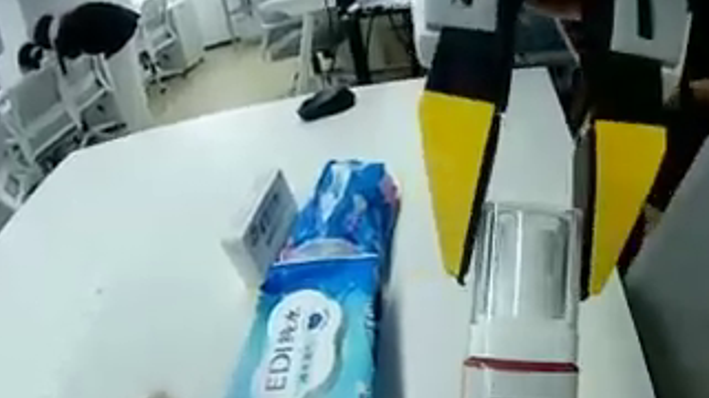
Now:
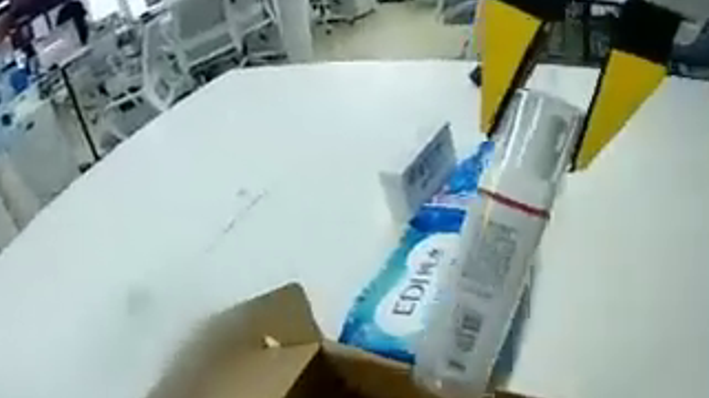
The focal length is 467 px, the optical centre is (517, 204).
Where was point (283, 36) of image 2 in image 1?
[119, 104]
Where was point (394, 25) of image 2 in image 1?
[223, 71]
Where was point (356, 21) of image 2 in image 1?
[187, 73]
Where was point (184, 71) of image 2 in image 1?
[30, 162]
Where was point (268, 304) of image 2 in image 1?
out of view
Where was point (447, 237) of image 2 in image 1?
[301, 295]
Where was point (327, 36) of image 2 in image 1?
[161, 95]
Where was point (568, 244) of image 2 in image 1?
[427, 271]
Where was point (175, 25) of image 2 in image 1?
[15, 113]
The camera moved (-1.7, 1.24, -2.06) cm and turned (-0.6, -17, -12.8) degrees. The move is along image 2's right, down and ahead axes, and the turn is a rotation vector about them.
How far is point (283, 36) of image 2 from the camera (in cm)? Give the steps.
Match in image 1: (119, 104)
Lens distortion: too large to triangulate
Depth by eye ~ 310.1 cm
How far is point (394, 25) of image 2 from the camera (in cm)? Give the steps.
Match in image 1: (223, 71)
Lens distortion: too large to triangulate
Depth by eye ~ 386.7 cm
